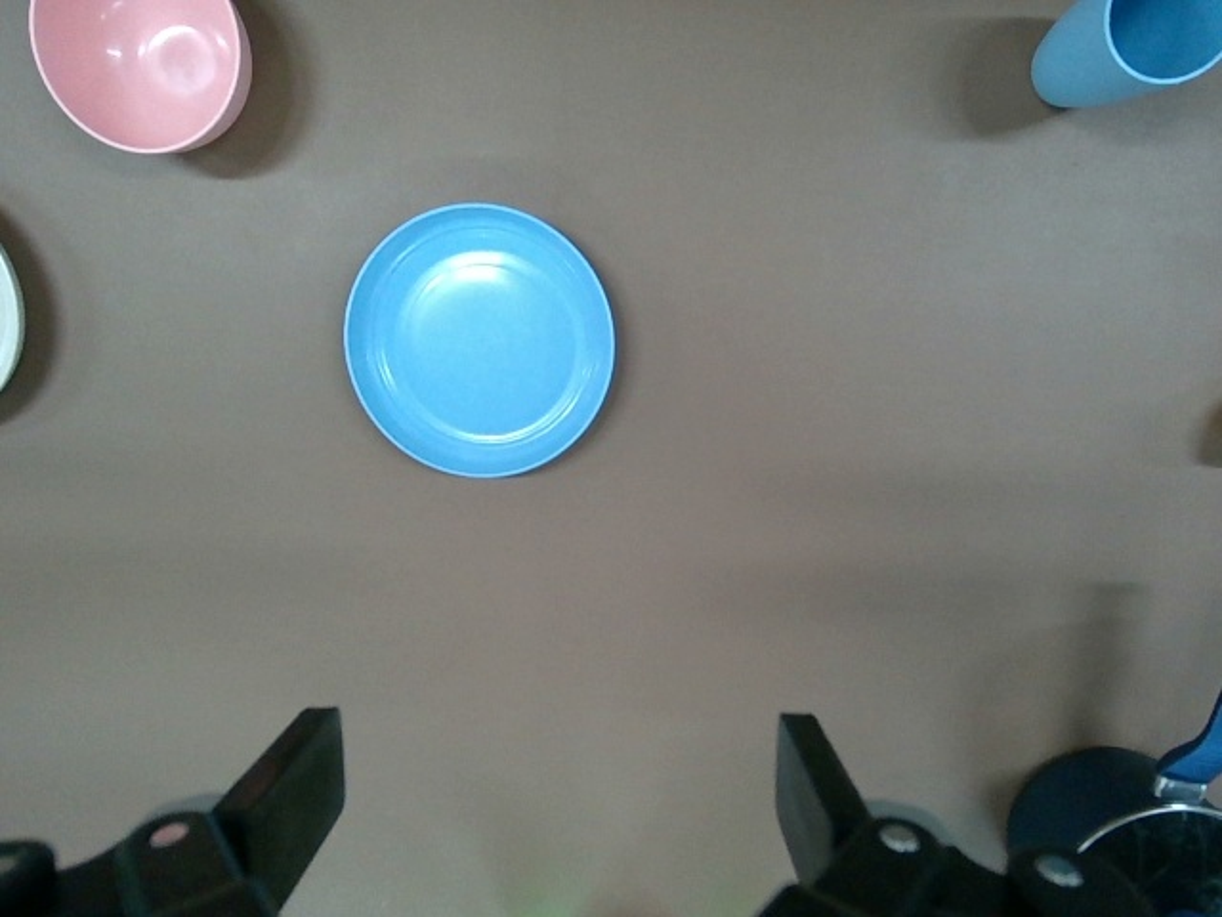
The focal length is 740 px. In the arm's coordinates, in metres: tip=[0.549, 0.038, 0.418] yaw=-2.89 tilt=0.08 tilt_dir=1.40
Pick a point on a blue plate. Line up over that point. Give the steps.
Blue plate: at (480, 342)
Where the gripper would land: (613, 438)
Offset right in the image ≈ -0.099 m
Offset up in the image ≈ 0.074 m
Image right, in the arm's axes = (cos(yaw), sin(yaw)) = (cos(-2.89), sin(-2.89)) = (-0.969, -0.249)
Image up, in the arm's axes = (-sin(yaw), cos(yaw)) = (0.249, -0.969)
Move = offset right × image right + offset up × image up = -0.099 × (-0.969, -0.249) + 0.074 × (0.249, -0.969) = (0.114, -0.047) m
Target = tip + move = (0.549, 0.038) + (0.114, -0.047) = (0.663, -0.009) m
Length of the move = √(0.114² + (-0.047)²) = 0.123 m
Already lined up (within 0.02 m)? 0.123 ≥ 0.02, so no
